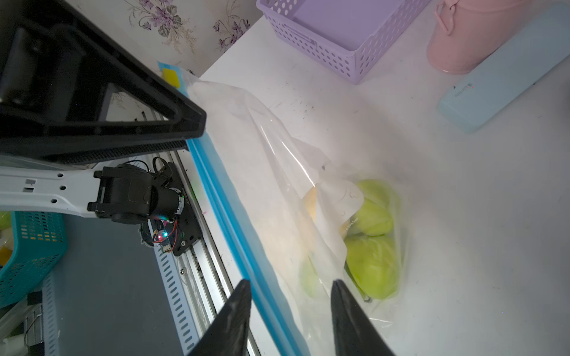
If you measured straight from pixel <506, 184> to pixel <192, 339> with a ruler, what would you get? -> about 21.0 inches
Who is nearer to the camera, pixel <472, 212> or pixel <142, 334>? -> pixel <472, 212>
I'd like to know the distance between pixel <142, 334> and pixel <472, 212>. -> about 23.8 inches
Say which is nearer to the lens: pixel <351, 262> or pixel <234, 271>. -> pixel <351, 262>
